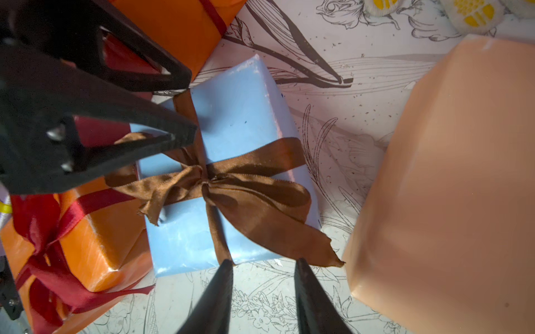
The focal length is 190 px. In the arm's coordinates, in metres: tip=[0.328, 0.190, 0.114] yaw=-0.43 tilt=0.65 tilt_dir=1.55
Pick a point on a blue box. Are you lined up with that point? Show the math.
Blue box: pixel (240, 115)
Spot straight below the gripper: (275, 254)
Offset right in the picture ≈ -0.024 m
Offset up in the picture ≈ 0.087 m
Picture right, in the arm's axes = (cos(yaw), sin(yaw)) = (cos(-0.43), sin(-0.43)) = (0.909, -0.417)
Picture up, in the arm's axes = (-sin(yaw), cos(yaw)) = (0.417, 0.909)
Move = offset right * picture right + offset up * picture up = -0.024 * (0.909, -0.417) + 0.087 * (0.417, 0.909) = (0.014, 0.089) m
Target = tip + move = (0.328, 0.190) + (0.014, 0.089) = (0.342, 0.279) m
Distance to move = sqrt(0.014^2 + 0.089^2) = 0.090 m
Lined up (within 0.02 m)? 0.090 >= 0.02, so no
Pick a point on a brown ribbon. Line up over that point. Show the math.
Brown ribbon: pixel (208, 179)
Spot straight below the gripper: (275, 254)
Offset right in the picture ≈ -0.047 m
Offset up in the picture ≈ 0.045 m
Picture right, in the arm's axes = (cos(yaw), sin(yaw)) = (cos(-0.43), sin(-0.43)) = (0.909, -0.417)
Picture up, in the arm's axes = (-sin(yaw), cos(yaw)) = (0.417, 0.909)
Move = offset right * picture right + offset up * picture up = -0.047 * (0.909, -0.417) + 0.045 * (0.417, 0.909) = (-0.024, 0.061) m
Target = tip + move = (0.328, 0.190) + (-0.024, 0.061) = (0.304, 0.251) m
Distance to move = sqrt((-0.024)^2 + 0.061^2) = 0.066 m
Lined up to begin with (within 0.02 m)? 0.066 >= 0.02, so no
